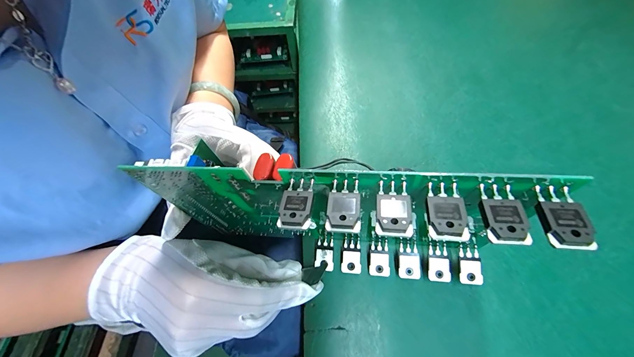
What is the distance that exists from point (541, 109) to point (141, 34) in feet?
1.352

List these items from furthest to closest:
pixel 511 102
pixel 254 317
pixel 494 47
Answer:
1. pixel 494 47
2. pixel 511 102
3. pixel 254 317

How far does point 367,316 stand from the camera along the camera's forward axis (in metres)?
0.215

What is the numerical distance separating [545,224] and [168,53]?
0.293 m

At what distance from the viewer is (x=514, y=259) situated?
0.230m

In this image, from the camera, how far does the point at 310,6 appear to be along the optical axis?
0.418 metres

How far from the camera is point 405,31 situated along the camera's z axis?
37.1cm

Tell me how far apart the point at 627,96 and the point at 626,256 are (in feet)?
0.679

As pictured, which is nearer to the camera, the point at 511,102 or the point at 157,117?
the point at 157,117

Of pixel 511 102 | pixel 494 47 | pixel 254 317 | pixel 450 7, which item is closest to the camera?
pixel 254 317

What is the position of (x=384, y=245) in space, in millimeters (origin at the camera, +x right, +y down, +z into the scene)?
(57, 56, 227)

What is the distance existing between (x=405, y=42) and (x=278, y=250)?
1.022 ft

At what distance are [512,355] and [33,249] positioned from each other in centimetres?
34.9

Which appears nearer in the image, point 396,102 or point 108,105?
point 108,105

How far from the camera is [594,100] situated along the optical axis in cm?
31.0

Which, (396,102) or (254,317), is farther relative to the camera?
(396,102)

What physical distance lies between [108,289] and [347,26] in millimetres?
422

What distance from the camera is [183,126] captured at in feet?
0.827

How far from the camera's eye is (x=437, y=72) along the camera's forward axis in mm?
335

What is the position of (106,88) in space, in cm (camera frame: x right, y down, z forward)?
(-16.9, -7.2, 21.6)

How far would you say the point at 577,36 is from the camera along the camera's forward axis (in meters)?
0.358

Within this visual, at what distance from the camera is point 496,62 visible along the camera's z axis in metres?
0.339

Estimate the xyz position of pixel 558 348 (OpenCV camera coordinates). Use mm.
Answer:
(179, 126, 200)
